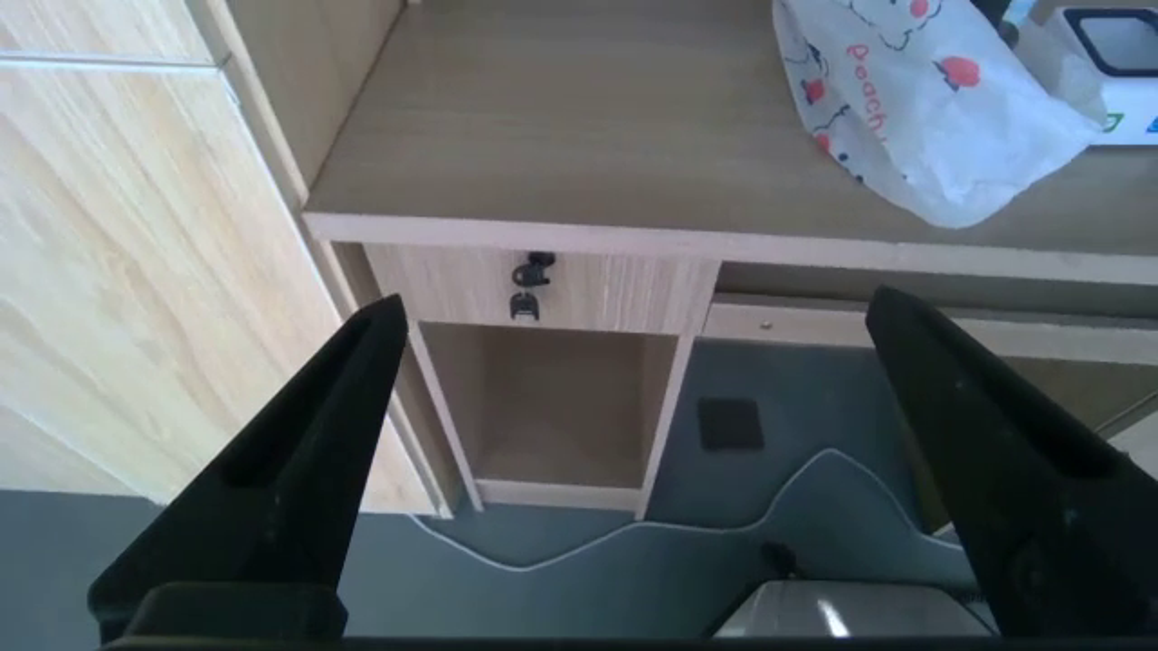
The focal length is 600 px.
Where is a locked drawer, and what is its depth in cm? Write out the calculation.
Position in the image: (601, 292)
Opposite edges: (377, 280), (709, 298)
Apparent size = sqrt((709 - 377)^2 + (298 - 280)^2) = 332 px
Real size: about 29.6 cm
Depth = focal length * real size / apparent size = 600 * 29.6 / 332 = 53.5 cm
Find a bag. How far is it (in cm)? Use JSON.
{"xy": [927, 109], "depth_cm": 42.1}
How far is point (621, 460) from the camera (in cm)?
96.1
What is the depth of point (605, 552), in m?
1.012
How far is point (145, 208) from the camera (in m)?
0.450
